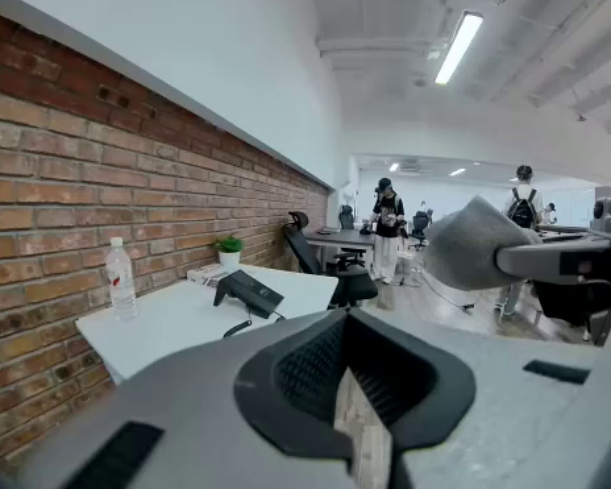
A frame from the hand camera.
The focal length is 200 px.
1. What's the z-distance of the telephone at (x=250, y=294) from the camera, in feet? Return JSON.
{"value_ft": 2.1}
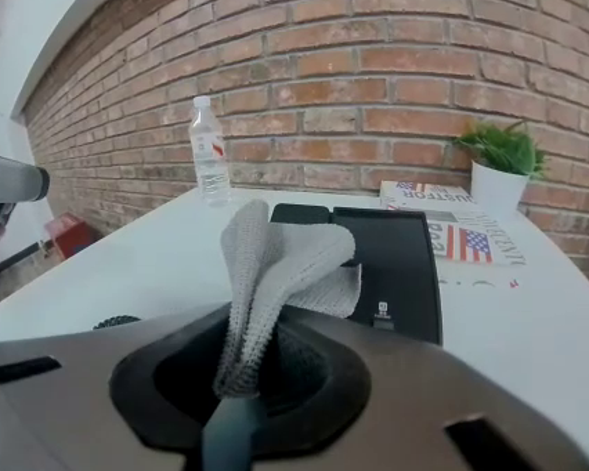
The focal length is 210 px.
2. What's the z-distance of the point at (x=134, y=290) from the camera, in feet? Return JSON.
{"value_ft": 0.7}
